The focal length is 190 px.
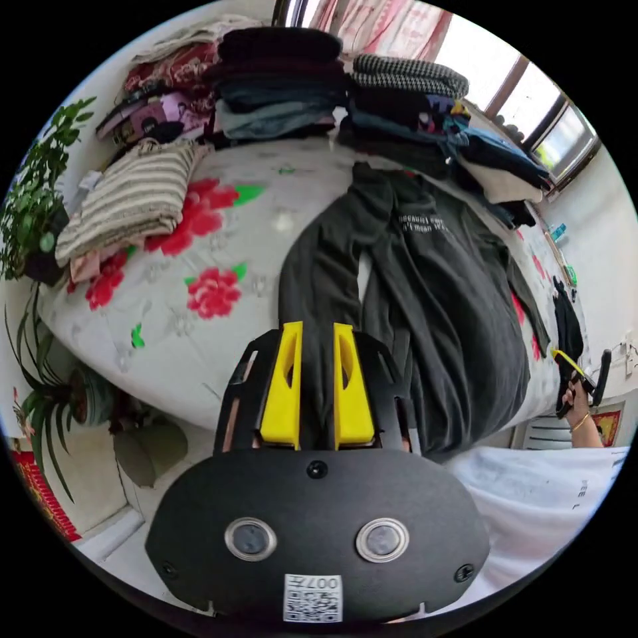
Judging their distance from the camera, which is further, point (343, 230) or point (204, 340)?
point (343, 230)

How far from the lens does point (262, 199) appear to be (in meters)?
0.314

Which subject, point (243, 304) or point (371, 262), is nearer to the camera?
point (243, 304)

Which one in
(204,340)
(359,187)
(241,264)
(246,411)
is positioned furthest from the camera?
(359,187)

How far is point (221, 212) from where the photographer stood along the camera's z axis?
29.1 centimetres

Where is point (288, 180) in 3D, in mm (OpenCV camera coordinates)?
(-74, -317, 341)

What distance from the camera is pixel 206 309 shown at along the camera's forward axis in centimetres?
23.8

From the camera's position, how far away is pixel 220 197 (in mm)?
302

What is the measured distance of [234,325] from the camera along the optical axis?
238 millimetres

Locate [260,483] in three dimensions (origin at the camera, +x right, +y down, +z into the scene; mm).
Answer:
(-18, 47, 41)

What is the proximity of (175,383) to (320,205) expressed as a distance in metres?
0.394

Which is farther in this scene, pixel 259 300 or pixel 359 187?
pixel 359 187

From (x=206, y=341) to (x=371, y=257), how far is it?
29.6cm

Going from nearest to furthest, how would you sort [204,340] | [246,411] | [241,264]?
[246,411], [204,340], [241,264]

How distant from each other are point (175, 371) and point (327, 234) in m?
0.321

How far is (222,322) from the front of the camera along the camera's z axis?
23.7 centimetres

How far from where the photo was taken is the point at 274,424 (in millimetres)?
64

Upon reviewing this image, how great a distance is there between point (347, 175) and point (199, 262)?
0.394 metres

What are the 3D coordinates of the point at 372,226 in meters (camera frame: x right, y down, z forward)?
(0.096, -0.183, 0.321)

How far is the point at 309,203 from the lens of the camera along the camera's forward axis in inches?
12.83

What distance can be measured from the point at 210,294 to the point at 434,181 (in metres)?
0.746

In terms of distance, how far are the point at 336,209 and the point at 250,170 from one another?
9.49 inches

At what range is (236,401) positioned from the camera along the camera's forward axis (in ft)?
0.233
